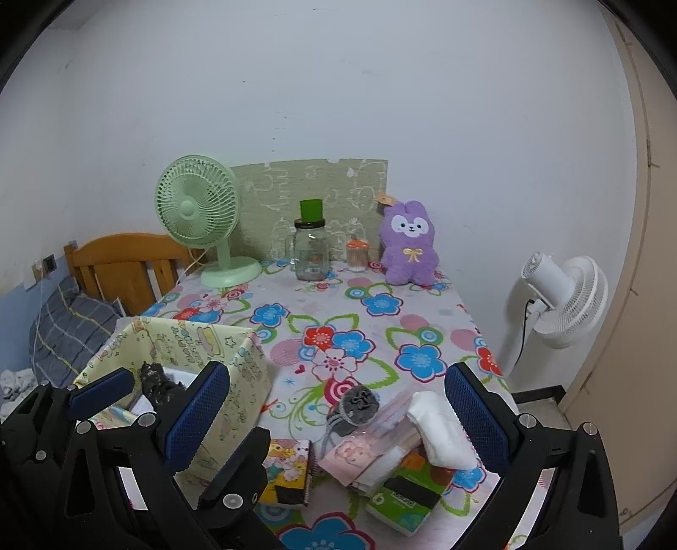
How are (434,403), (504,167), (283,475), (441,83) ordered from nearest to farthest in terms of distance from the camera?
(283,475)
(434,403)
(441,83)
(504,167)

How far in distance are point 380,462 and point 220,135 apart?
31.66 inches

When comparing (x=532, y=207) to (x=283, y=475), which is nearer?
(x=283, y=475)

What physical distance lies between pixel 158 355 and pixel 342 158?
595mm

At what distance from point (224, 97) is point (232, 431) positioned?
0.78 meters

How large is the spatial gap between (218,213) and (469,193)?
24.59 inches

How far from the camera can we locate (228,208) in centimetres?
48.7

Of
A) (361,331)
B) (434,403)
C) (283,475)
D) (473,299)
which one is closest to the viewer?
(283,475)

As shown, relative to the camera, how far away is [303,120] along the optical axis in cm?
56.7

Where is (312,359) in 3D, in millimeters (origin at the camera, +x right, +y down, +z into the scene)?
(-36, 102, 372)

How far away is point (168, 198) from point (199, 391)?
1.756 feet

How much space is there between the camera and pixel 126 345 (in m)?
0.26

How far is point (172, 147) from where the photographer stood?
606mm

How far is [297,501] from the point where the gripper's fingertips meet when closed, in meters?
0.15

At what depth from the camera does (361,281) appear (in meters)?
0.60

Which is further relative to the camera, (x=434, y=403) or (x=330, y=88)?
(x=330, y=88)

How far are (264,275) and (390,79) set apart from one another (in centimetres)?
61.6

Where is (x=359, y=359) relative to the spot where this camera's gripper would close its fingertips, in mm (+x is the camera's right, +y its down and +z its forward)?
(32, 65, 241)

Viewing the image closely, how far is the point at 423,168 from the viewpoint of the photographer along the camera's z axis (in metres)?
0.60

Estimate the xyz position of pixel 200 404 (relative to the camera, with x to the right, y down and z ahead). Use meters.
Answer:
(-0.049, 0.041, 0.078)

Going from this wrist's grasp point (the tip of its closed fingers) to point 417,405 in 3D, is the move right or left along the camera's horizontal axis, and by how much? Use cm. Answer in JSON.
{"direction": "right", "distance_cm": 7.8}

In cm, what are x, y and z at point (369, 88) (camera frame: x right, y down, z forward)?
(8.4, -50.9, 51.2)

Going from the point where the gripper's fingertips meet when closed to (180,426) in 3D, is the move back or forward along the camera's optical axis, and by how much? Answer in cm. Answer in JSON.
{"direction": "back", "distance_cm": 6.6}

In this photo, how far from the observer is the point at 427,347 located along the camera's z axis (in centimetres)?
38.6

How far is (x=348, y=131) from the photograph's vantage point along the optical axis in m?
0.57

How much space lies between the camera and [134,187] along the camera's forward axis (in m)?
0.66
